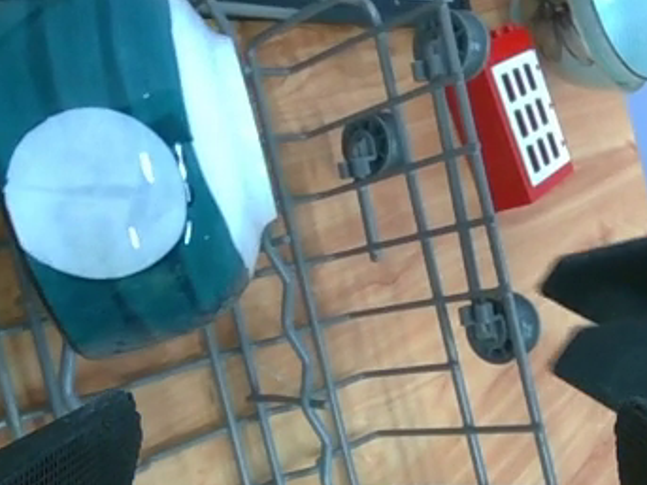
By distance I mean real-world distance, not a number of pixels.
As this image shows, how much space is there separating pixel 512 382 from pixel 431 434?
0.11 metres

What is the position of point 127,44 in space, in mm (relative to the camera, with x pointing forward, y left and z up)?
(205, 47, 47)

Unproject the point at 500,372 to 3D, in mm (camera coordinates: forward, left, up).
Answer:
(479, -107, -78)

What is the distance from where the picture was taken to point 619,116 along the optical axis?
0.65 meters

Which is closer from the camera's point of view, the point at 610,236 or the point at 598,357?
the point at 598,357

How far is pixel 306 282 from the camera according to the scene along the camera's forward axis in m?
0.37

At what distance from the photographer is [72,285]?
205 mm

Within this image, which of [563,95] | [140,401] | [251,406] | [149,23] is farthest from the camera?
[563,95]

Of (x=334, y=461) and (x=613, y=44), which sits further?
(x=613, y=44)

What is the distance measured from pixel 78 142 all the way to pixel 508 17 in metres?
0.42

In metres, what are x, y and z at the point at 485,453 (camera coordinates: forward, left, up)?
(0.455, -0.093, -0.121)

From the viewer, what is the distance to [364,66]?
0.44 m

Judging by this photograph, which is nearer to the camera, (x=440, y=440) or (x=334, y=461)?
(x=334, y=461)

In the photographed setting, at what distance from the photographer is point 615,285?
0.23 metres

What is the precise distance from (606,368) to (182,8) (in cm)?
14.3

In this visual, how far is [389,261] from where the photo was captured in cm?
42.4

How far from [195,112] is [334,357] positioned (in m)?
0.20

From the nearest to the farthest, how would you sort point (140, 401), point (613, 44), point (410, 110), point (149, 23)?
point (149, 23) < point (140, 401) < point (410, 110) < point (613, 44)

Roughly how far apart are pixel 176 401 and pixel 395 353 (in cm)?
13.5

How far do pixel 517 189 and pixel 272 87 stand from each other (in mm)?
168

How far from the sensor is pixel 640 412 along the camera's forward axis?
0.424 ft

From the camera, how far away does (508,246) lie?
0.51 metres

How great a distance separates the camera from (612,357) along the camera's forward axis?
0.18 meters
